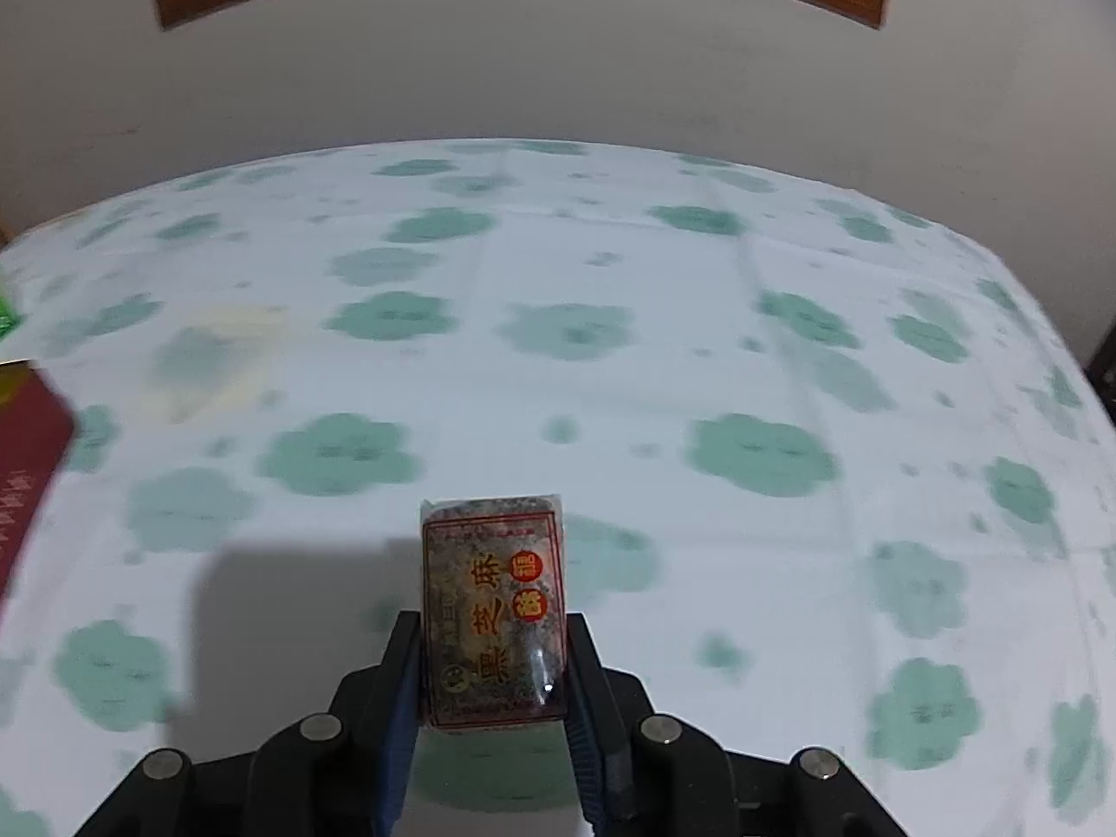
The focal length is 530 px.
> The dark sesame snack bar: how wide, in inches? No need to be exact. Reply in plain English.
My estimate is 1 in.
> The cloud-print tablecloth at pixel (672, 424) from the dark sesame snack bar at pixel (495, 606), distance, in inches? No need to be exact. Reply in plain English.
It comes to 6 in.
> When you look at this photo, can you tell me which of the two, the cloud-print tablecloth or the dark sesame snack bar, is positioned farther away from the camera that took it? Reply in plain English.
The cloud-print tablecloth is the farther one.
